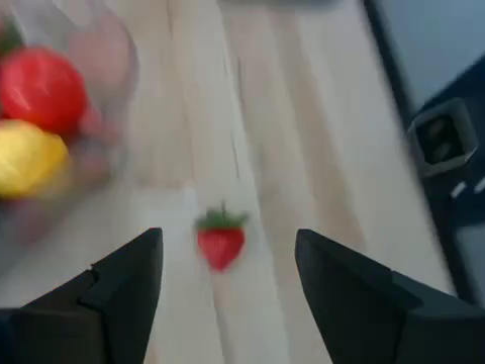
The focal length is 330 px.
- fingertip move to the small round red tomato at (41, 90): left: 11.2 centimeters, then up: 4.1 centimeters, then forward: 11.8 centimeters
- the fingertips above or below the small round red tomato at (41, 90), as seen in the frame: below
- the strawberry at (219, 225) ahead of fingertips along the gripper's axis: 11.2 centimeters
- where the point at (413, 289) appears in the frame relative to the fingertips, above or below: below
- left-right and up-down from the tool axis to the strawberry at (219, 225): right: 0.3 centimeters, then down: 5.1 centimeters
